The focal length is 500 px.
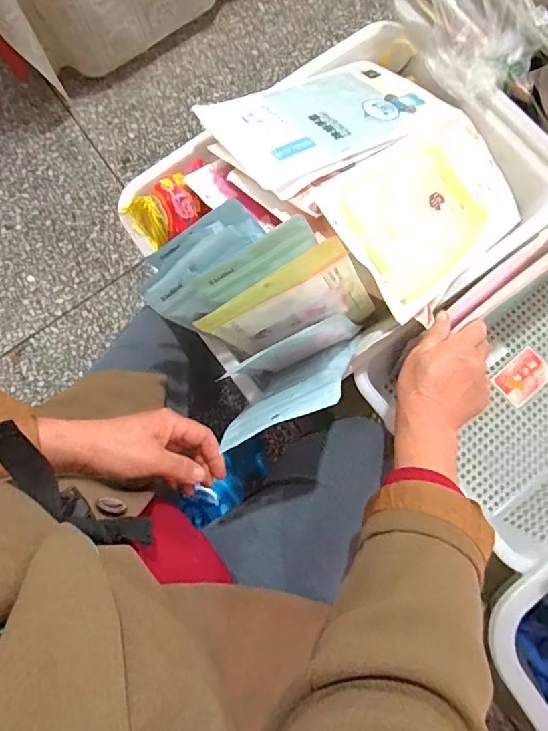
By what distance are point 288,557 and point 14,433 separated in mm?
286

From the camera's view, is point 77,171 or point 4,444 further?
point 77,171

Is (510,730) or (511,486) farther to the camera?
(510,730)

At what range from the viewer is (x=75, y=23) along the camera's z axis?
3.424ft

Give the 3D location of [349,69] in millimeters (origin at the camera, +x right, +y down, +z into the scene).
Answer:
(102, -404, 630)

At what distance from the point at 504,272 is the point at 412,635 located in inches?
15.54

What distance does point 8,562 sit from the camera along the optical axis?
0.25 metres

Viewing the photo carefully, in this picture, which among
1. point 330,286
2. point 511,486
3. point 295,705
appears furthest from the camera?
point 511,486

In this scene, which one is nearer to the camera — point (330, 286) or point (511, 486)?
point (330, 286)

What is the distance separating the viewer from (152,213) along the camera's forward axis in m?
0.58

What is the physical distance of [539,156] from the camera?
1.957 ft

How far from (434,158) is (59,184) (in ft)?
3.27

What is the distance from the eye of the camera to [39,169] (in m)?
1.21

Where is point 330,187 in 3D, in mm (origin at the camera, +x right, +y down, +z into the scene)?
(61, -195, 512)

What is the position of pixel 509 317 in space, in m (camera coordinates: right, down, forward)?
(0.321, -0.073, 0.678)

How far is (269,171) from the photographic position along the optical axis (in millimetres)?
511

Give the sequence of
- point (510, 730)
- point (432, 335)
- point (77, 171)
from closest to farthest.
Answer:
point (432, 335) < point (510, 730) < point (77, 171)

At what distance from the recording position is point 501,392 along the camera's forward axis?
2.196 ft

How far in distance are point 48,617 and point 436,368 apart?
0.37 m

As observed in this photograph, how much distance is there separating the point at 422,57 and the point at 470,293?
318 millimetres

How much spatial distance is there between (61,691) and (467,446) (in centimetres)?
56.6

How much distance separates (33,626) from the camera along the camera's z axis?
21.8cm

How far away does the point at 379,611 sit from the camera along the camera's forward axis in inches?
13.18
